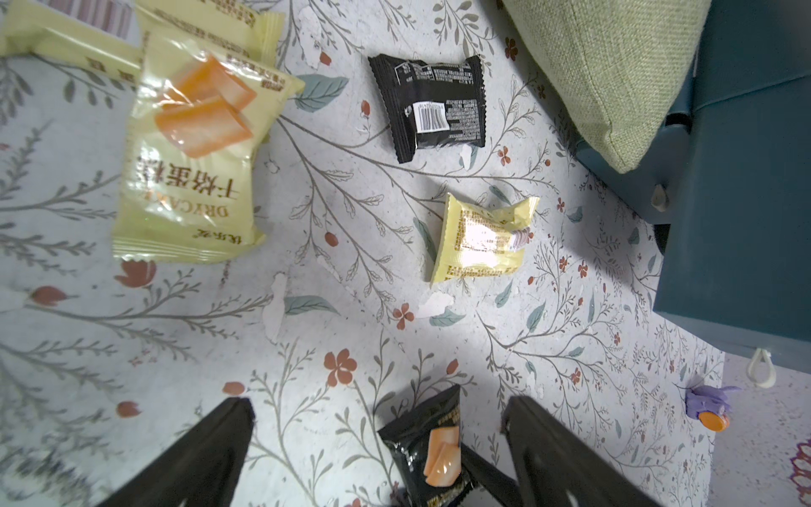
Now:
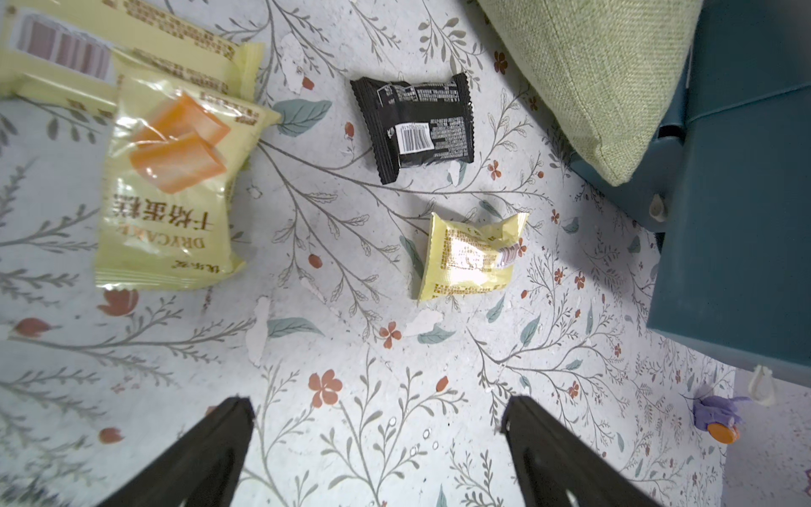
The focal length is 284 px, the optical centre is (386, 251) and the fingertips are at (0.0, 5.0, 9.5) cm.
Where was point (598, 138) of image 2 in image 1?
[608, 124]
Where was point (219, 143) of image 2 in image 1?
[245, 108]
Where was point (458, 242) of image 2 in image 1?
[473, 223]
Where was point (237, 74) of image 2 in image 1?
[257, 44]
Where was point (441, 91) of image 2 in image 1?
[457, 72]
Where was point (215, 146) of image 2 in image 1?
[240, 111]
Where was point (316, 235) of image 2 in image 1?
[332, 213]
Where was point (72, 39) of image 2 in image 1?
out of view
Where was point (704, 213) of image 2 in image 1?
[712, 198]
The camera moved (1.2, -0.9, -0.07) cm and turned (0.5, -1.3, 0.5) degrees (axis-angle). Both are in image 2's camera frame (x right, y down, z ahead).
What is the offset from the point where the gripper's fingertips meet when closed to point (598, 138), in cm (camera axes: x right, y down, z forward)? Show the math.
Match in image 1: (608, 124)
Lens distortion: small
Corrected for the turn = (608, 124) rotated by (-0.5, 1.3, -0.5) degrees = (617, 123)
Disparity in x = 617 − 598 = 19 px
Pixels from centre = 617 − 386 = 231 px
Depth = (focal length × move right − pixels from centre × move ahead) / disparity = (284 × 1.2 − 231 × (-0.07)) / 19 = (340.8 − (-16.17)) / 19 = 356.97 / 19 = 18.8 cm
Right of the camera ≈ 14.1 cm
Down from the camera ≈ -7.0 cm
Offset = (right, down, depth) − fingertips = (14.1, -7.0, 18.8) − (0.0, 5.0, 9.5) = (14.1, -12.0, 9.3) cm
Between the fingers? no
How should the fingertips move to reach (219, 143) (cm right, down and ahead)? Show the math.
Match in image 1: (245, 108)
Lens distortion: small
Corrected for the turn = (245, 108) rotated by (-0.5, 1.3, -0.5) degrees = (252, 114)
Disparity in x = 252 − 219 = 33 px
Pixels from centre = 252 − 386 = -134 px
Depth = (focal length × move right − pixels from centre × move ahead) / disparity = (284 × 1.2 − (-134) × (-0.07)) / 33 = (340.8 − 9.38) / 33 = 331.42 / 33 = 10.0 cm
Right of the camera ≈ -5.8 cm
Down from the camera ≈ -3.6 cm
Offset = (right, down, depth) − fingertips = (-5.8, -3.6, 10.0) − (0.0, 5.0, 9.5) = (-5.8, -8.6, 0.5) cm
Between the fingers? no
